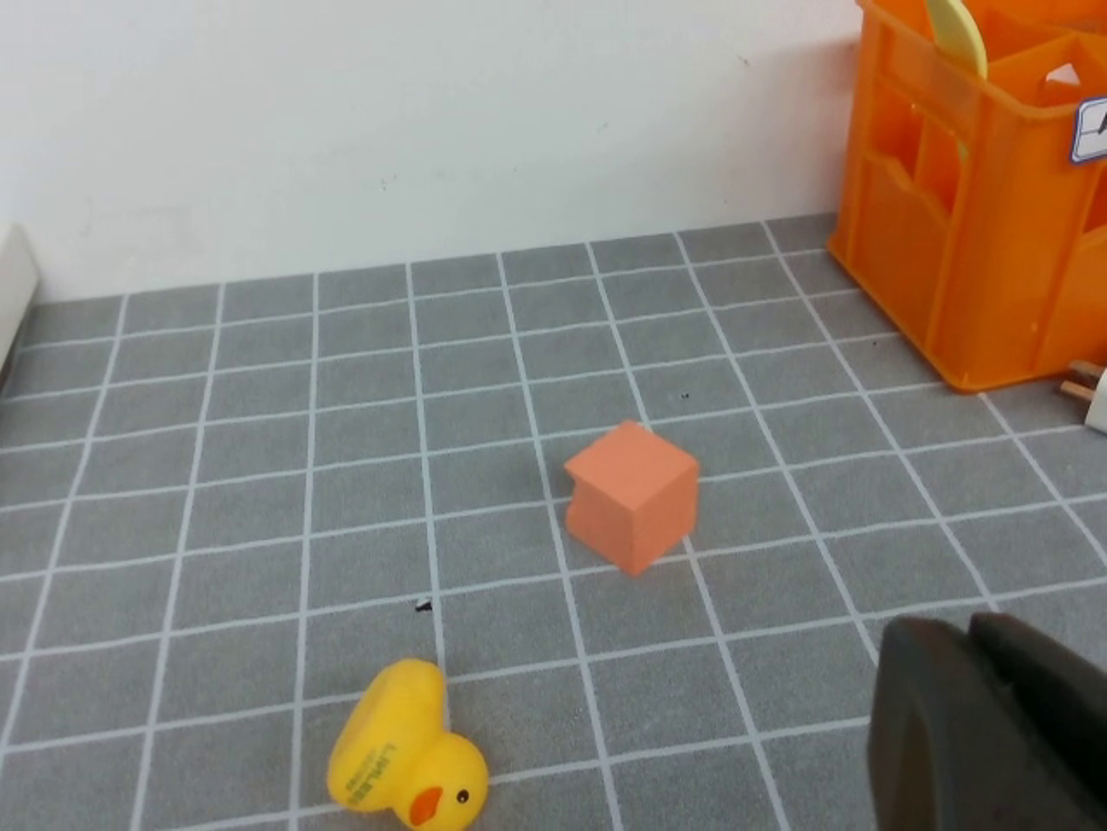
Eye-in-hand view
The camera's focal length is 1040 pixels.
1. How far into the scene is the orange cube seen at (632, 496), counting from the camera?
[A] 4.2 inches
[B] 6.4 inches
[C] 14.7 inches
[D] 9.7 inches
[C]
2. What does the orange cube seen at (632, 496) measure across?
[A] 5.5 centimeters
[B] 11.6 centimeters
[A]
